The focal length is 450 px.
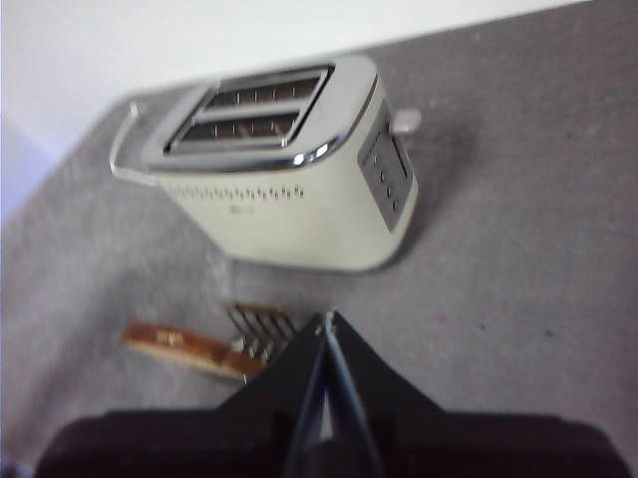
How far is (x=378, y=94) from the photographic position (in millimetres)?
400

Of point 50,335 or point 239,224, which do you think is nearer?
point 239,224

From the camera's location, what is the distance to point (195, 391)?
1.578 ft

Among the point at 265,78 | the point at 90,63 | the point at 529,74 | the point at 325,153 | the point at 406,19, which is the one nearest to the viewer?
the point at 325,153

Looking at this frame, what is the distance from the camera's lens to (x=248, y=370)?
14.23 inches

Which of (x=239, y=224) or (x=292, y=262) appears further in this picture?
(x=292, y=262)

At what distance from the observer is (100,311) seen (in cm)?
62.5

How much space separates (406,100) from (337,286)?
12.66 inches

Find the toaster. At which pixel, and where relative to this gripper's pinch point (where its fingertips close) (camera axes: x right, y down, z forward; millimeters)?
[289, 209], offset (-35, -55, 286)

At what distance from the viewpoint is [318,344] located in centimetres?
10.6

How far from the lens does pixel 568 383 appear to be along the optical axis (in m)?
0.35

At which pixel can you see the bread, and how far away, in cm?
(183,346), 33.7 cm

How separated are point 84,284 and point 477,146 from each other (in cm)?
59.0

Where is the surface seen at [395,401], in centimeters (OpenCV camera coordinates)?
(1.2, 3.0, 8.2)

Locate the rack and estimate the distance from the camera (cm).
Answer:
(261, 325), 47.6 cm

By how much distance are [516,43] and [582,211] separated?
0.32 meters

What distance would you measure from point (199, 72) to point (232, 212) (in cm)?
66.3

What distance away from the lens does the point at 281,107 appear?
1.353 feet

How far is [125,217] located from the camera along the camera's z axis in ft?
2.47

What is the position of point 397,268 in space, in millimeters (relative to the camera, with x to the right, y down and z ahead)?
(75, 33, 479)
